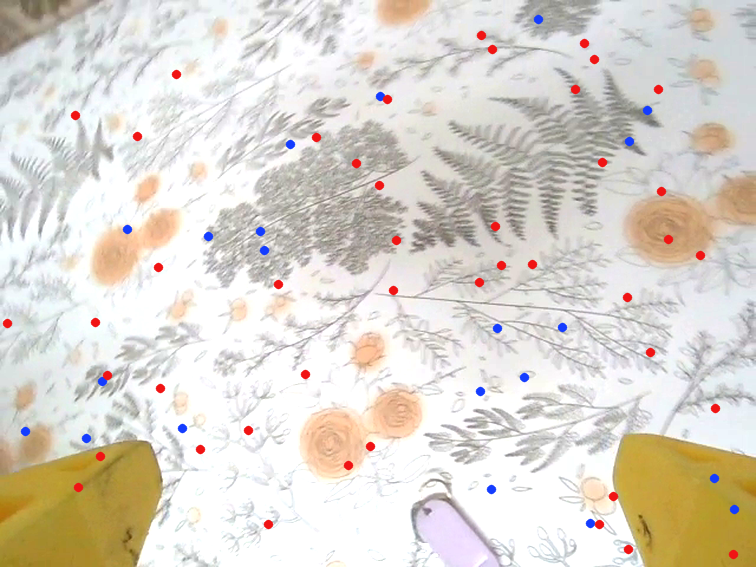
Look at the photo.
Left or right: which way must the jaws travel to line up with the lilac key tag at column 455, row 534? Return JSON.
{"result": "right"}
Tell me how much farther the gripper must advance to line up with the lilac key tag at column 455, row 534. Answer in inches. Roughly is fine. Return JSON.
{"result_in": 3}
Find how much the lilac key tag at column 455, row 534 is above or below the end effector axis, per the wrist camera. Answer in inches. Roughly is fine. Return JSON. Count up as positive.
{"up_in": -6}
